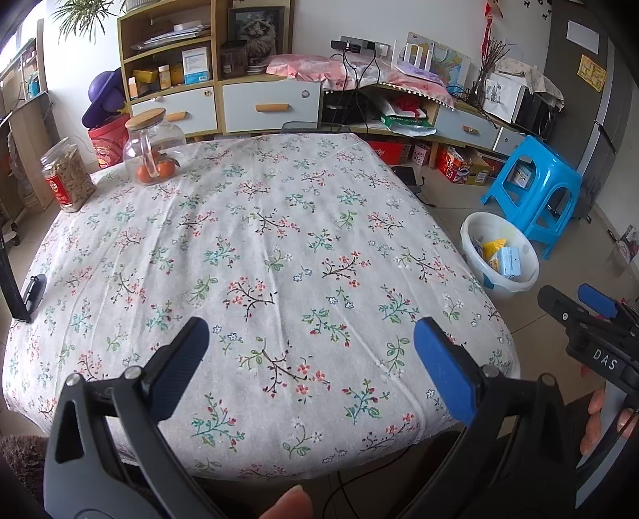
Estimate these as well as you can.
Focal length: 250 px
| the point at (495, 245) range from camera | 39.5 cm. |
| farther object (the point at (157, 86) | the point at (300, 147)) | The point at (157, 86). |
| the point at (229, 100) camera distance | 75.3 cm. |
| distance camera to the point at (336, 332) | 23.4 cm. |
